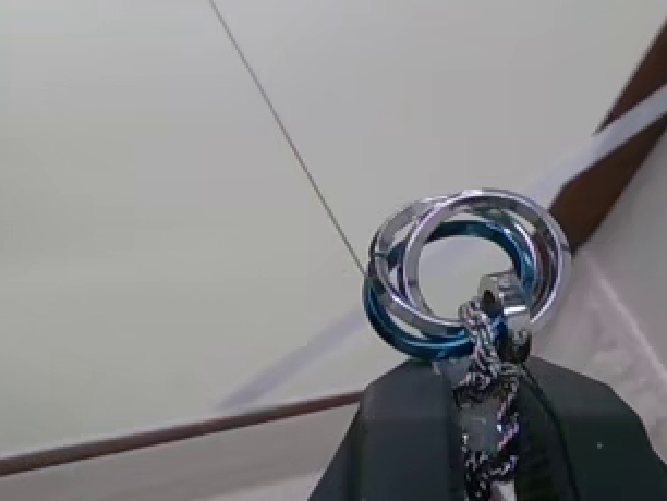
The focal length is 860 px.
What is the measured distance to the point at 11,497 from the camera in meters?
0.262

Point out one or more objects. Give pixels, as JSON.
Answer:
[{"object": "ringed trinket", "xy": [465, 271]}]

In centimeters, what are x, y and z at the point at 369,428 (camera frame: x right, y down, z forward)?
(0.3, 1.7, 8.0)

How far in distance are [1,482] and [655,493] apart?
228mm

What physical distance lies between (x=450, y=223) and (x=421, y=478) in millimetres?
43

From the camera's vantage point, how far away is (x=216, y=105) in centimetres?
49.3

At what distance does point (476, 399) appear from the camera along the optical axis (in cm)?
9.5

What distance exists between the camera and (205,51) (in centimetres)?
53.2

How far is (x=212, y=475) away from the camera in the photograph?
0.950ft

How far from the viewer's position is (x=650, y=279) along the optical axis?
0.246 m

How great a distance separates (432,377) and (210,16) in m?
0.506

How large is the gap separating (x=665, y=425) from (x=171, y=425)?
15.5cm

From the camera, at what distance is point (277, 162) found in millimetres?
464

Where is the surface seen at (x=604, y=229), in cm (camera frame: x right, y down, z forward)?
(8.6, -0.6, 26.7)

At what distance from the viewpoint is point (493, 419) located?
0.093 metres
